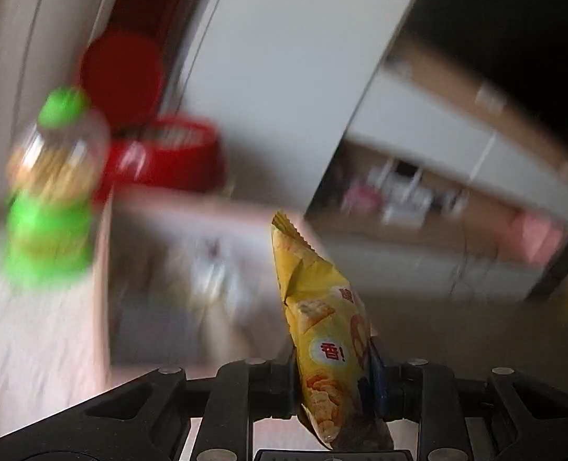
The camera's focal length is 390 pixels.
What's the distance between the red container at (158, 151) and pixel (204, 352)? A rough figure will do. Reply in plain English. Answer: About 35 cm apart.
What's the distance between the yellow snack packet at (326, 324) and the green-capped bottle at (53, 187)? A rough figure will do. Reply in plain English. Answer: About 23 cm apart.
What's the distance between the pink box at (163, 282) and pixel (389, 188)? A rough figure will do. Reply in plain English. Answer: About 137 cm apart.
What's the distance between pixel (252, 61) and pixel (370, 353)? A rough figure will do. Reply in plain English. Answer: About 82 cm apart.
